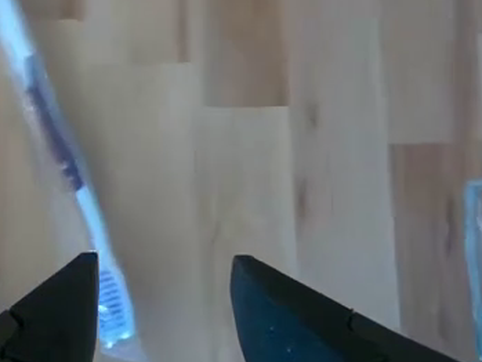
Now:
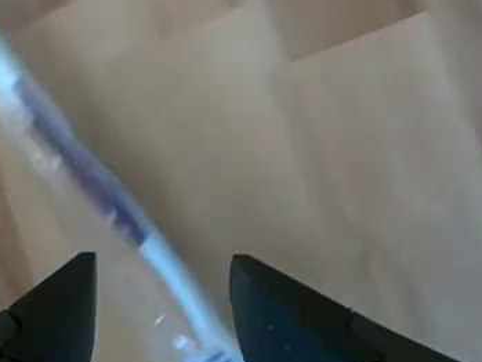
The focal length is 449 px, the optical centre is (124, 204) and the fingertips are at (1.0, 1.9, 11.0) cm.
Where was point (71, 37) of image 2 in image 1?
[73, 41]
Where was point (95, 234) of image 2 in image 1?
[50, 173]
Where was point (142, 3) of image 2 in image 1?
[127, 36]
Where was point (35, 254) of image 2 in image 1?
[1, 171]
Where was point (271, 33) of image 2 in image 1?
[199, 85]
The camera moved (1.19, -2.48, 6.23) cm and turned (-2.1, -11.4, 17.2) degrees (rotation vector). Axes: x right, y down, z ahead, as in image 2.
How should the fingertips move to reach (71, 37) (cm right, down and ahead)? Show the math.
In image 1: (73, 41)
Lens distortion: small
With the camera's turn undone = (73, 41) rotated by (2.1, 11.4, -17.2) degrees = (113, 34)
Parallax in x = 113 - 71 = 42 px
Pixels from centre = 113 - 124 = -11 px
Depth = (focal length * move right - pixels from centre * move ahead) / parallax = (449 * 1.19 - (-11) * 6.23) / 42 = (534.31 - (-68.53)) / 42 = 602.84 / 42 = 14.4 cm
Right of the camera = (x - centre x) * depth / focal length = (71 - 124) * 14.4 / 449 = -1.7 cm
Down from the camera = (y - centre y) * depth / focal length = (37 - 204) * 14.4 / 449 = -5.4 cm
From the fingertips = (right, down, depth) - fingertips = (-1.7, -5.4, 14.4) - (1.0, 1.9, 11.0) = (-2.7, -7.3, 3.4) cm
Between the fingers? no
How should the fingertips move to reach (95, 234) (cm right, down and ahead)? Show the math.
In image 1: (50, 173)
Lens distortion: small
With the camera's turn undone = (50, 173) rotated by (2.1, 11.4, -17.2) degrees = (130, 167)
Parallax in y = 167 - 234 = -67 px
Pixels from centre = 167 - 204 = -37 px
Depth = (focal length * move down - pixels from centre * move ahead) / parallax = (449 * (-2.48) - (-37) * 6.23) / (-67) = (-1113.52 - (-230.51)) / (-67) = -883.01 / (-67) = 13.2 cm
Right of the camera = (x - centre x) * depth / focal length = (95 - 124) * 13.2 / 449 = -0.9 cm
Down from the camera = (y - centre y) * depth / focal length = (234 - 204) * 13.2 / 449 = 0.9 cm
From the fingertips = (right, down, depth) - fingertips = (-0.9, 0.9, 13.2) - (1.0, 1.9, 11.0) = (-1.9, -1.0, 2.2) cm
Between the fingers? no
